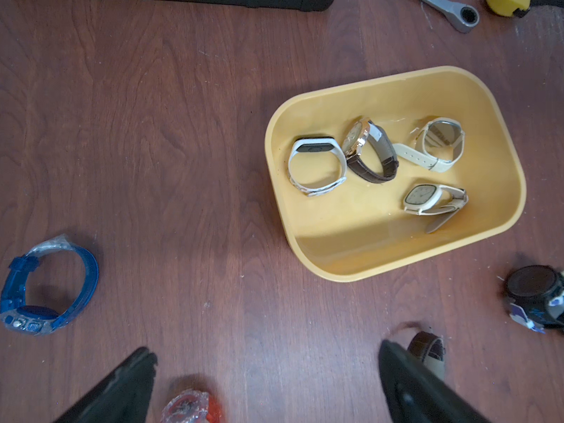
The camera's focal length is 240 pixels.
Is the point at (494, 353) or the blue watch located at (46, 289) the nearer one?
blue watch located at (46, 289)
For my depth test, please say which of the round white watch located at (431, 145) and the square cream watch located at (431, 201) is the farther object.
round white watch
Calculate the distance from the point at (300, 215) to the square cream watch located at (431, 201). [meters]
0.140
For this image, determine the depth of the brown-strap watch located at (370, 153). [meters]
0.294
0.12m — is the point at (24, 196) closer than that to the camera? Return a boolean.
false
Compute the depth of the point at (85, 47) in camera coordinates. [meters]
0.261
